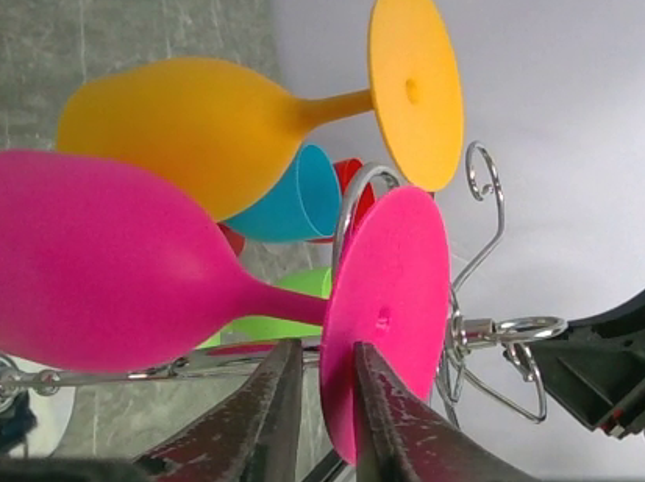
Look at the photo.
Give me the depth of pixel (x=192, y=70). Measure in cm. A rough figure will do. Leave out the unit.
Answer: 26
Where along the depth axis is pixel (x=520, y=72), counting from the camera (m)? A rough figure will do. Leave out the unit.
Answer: 0.80
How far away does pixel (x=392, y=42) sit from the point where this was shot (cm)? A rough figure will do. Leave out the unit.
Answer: 21
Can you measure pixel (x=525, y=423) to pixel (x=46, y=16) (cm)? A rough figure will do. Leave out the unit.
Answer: 76
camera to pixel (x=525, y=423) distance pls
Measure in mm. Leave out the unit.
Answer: 843
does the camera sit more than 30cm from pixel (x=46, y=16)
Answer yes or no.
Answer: yes
